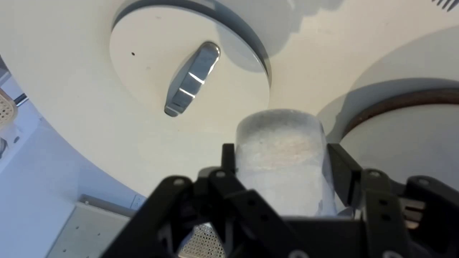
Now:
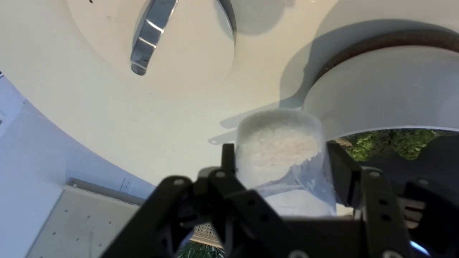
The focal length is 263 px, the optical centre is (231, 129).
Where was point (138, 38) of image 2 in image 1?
[178, 89]
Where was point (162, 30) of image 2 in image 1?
[202, 82]
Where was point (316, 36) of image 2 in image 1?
[352, 89]
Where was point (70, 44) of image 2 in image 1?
[105, 86]
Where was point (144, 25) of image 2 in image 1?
[186, 77]
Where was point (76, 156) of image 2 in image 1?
[88, 173]
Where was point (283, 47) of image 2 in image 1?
[317, 97]
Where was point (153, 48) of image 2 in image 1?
[192, 98]
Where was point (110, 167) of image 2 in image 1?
[121, 184]
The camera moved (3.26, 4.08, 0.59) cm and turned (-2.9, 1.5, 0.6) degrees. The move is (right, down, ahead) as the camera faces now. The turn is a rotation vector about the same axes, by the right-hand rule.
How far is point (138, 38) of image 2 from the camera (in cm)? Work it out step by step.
Match in image 1: (178, 89)
Lens distortion: small
Corrected for the turn = (178, 89) rotated by (2.9, -1.5, -0.6) degrees = (170, 76)
Parallax in y = 76 - 38 = 38 px
Pixels from centre = 76 - 129 = -53 px
Depth = (focal length * move down - pixels from centre * move ahead) / parallax = (263 * 4.08 - (-53) * 0.59) / 38 = (1073.04 - (-31.27)) / 38 = 1104.31 / 38 = 29.1 cm
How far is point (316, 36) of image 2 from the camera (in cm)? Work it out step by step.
Match in image 1: (352, 89)
Lens distortion: small
Corrected for the turn = (352, 89) rotated by (2.9, -1.5, -0.6) degrees = (344, 75)
Parallax in y = 75 - 36 = 39 px
Pixels from centre = 75 - 129 = -54 px
Depth = (focal length * move down - pixels from centre * move ahead) / parallax = (263 * 4.08 - (-54) * 0.59) / 39 = (1073.04 - (-31.86)) / 39 = 1104.9 / 39 = 28.3 cm
